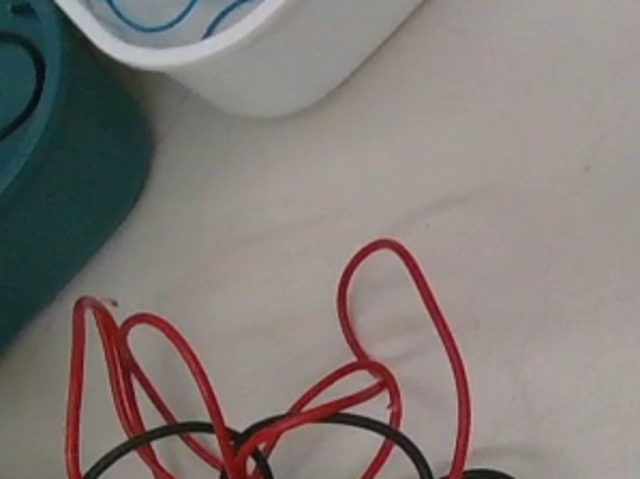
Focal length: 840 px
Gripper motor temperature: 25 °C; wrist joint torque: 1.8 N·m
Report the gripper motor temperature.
25 °C

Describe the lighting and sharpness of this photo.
Dim, soft light; slightly blurry and grainy

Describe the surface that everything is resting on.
A plain, off-white surface with faint creases

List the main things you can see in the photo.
Red and black wires, a teal container, a white container, blue wire

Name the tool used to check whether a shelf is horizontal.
A spirit level

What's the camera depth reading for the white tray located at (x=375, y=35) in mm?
It's about 303 mm away.

